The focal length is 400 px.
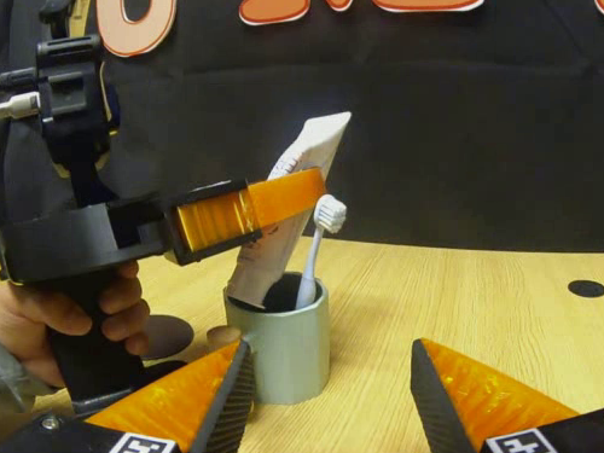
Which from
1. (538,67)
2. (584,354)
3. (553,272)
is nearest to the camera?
(584,354)

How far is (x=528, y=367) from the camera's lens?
264 mm

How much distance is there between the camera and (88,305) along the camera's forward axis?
168 mm

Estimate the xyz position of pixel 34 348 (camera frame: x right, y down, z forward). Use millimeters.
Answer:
(-140, 78, 157)

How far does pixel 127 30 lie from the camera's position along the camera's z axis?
0.575 m

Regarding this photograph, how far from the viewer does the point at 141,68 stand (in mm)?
605

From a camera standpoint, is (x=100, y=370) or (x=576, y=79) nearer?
(x=100, y=370)

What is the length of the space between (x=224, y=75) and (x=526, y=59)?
0.436 meters

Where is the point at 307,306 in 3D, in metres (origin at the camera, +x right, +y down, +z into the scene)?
(0.003, 0.060, 0.249)

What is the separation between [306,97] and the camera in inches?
20.21

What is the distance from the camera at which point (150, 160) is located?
701 millimetres

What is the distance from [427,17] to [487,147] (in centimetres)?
20.6

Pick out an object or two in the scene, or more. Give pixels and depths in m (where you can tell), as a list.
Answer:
- pale grey cylindrical cup [282, 353]: 0.245 m
- white plastic toothbrush [315, 254]
- light wooden desktop [516, 365]: 0.271 m

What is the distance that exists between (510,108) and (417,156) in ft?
0.480

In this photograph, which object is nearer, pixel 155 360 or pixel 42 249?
pixel 42 249

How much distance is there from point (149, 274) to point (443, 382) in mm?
465

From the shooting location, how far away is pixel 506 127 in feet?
1.385

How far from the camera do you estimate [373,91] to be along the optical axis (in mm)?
470
